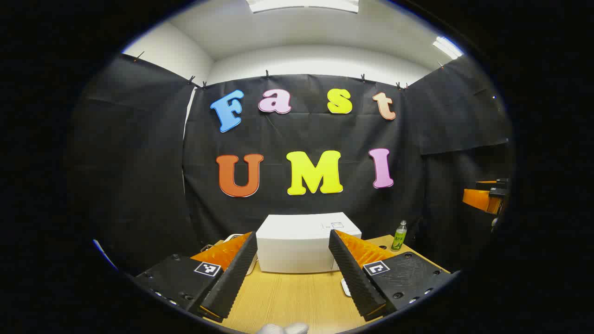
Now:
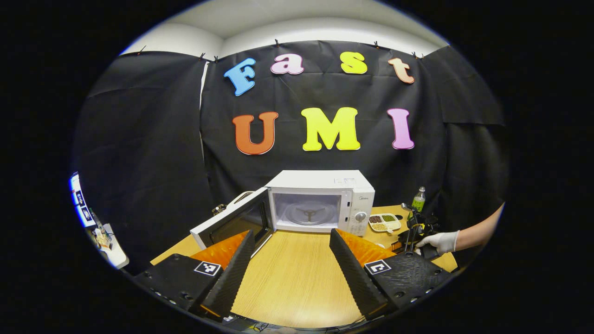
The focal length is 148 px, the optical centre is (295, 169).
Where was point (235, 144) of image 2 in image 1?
[218, 184]
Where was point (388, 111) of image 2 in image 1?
[369, 152]
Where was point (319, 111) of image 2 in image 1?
[303, 155]
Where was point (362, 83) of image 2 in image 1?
[346, 124]
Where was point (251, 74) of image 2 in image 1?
[238, 109]
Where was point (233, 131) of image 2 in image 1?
[217, 171]
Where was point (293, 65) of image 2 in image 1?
[280, 103]
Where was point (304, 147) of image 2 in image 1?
[289, 192]
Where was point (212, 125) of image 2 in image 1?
[195, 160]
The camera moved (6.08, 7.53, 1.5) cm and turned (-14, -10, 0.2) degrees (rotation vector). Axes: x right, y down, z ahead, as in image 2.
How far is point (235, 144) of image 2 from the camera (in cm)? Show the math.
Match in image 1: (218, 184)
Lens distortion: too large to triangulate
Depth by eye: about 89.1 cm
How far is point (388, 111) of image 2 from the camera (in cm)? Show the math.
Match in image 1: (369, 152)
Lens distortion: too large to triangulate
Depth by eye: about 70.6 cm
